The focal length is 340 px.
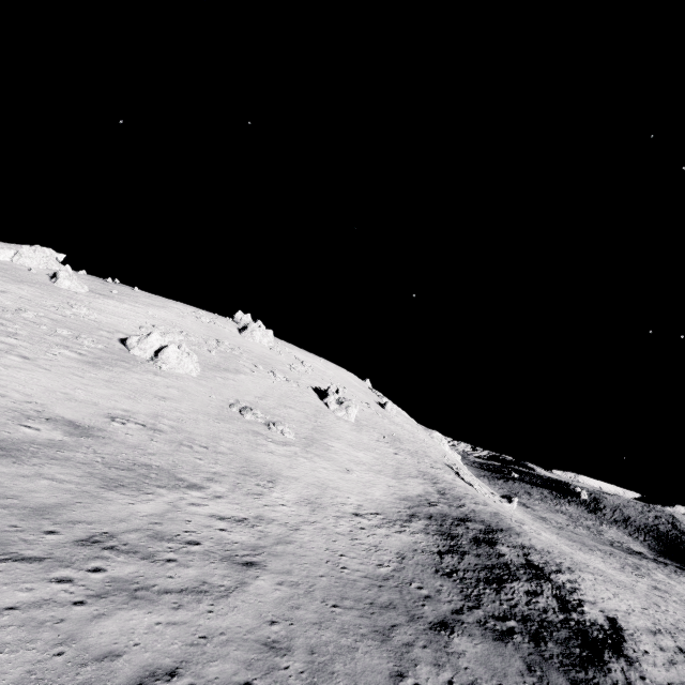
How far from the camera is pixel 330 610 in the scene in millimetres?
12367

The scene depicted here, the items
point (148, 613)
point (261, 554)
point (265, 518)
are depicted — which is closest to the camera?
point (148, 613)

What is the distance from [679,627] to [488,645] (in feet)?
53.4

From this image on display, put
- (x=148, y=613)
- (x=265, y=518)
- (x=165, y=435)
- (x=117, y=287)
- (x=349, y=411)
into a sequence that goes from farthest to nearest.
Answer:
(x=117, y=287), (x=349, y=411), (x=165, y=435), (x=265, y=518), (x=148, y=613)

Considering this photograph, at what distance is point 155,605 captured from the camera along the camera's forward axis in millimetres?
9820

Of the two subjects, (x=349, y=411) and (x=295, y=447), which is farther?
(x=349, y=411)

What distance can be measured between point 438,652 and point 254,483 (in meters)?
12.9

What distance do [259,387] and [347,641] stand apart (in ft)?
107

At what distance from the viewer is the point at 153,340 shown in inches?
1329

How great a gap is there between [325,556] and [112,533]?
9.11 metres

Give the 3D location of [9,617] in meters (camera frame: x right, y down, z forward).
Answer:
(-7.70, 6.34, 7.91)

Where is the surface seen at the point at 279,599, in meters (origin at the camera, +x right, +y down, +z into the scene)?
(-2.20, 9.04, 12.02)

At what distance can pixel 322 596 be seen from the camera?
13.1 meters

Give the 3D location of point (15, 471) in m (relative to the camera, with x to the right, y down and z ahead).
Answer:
(-12.56, 4.95, 13.16)

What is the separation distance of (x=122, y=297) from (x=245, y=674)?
172ft

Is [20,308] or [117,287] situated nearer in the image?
[20,308]

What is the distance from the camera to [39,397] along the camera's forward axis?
19.1 meters

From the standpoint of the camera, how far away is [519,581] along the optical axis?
1973cm

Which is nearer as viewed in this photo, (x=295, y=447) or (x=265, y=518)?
(x=265, y=518)

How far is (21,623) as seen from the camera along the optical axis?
25.8 feet

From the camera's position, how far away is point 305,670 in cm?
932

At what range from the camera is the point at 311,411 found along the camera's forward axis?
43594 millimetres

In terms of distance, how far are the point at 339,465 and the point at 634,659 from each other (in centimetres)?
2142
